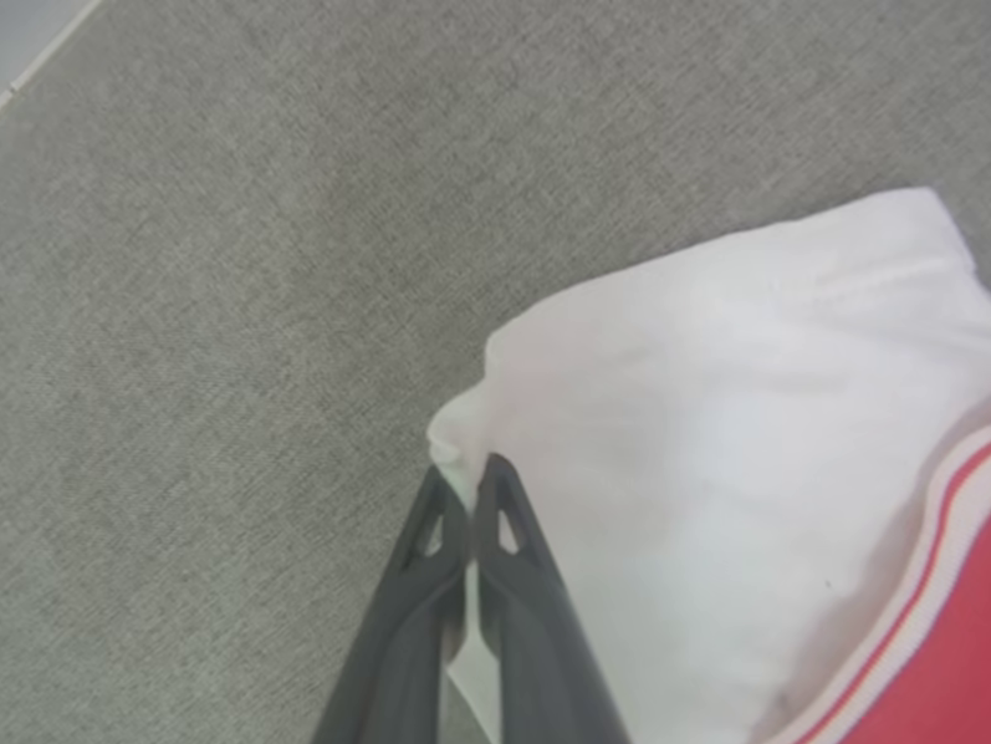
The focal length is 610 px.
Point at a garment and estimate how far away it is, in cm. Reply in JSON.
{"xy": [721, 399], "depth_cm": 13.0}
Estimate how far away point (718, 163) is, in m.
0.131
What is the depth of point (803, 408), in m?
0.130
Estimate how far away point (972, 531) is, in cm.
13.3
